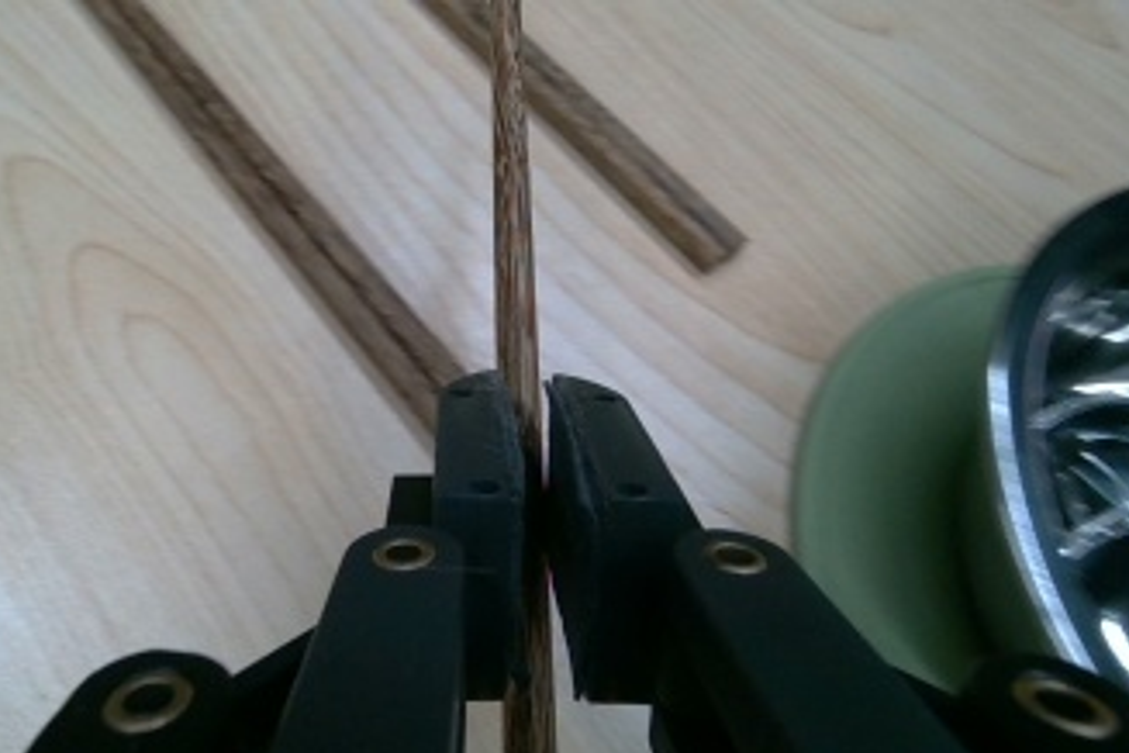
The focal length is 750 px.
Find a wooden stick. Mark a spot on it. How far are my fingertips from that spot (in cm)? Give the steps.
Where the fingertips would meet: at (524, 458), depth ≈ 11.2 cm
Wooden stick: at (409, 354), depth ≈ 15.8 cm
Ahead = object depth − fingertip depth = 15.8 − 11.2 = 4.6 cm
Right of the fingertips ≈ -2.0 cm
Down from the fingertips ≈ -1.9 cm
Distance = √(ahead² + right² + down²) = √(4.6² + (-2.0)² + (-1.9)²) = 5.4 cm
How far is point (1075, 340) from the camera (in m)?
0.144
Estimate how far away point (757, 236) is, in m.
0.188
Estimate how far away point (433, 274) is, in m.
0.172
